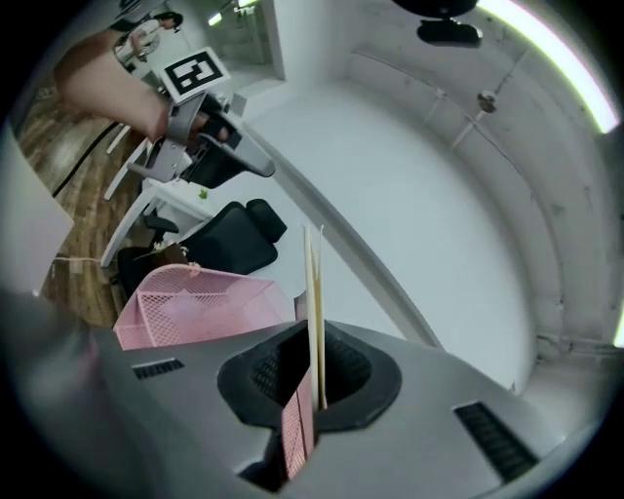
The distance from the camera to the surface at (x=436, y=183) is 1022 mm.
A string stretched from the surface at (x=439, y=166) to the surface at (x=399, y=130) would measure 549 mm.
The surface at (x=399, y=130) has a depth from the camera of 1149 mm.
